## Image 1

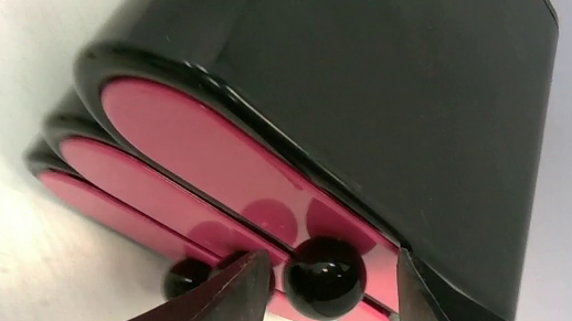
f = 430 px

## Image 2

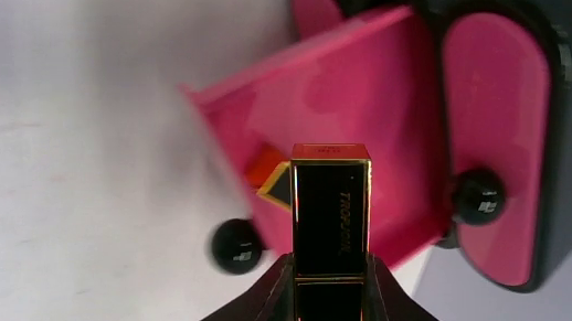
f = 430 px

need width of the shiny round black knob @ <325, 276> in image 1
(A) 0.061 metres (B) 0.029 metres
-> (B) 0.029 metres
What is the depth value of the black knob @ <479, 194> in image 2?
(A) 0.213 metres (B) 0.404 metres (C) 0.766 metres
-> (A) 0.213 metres
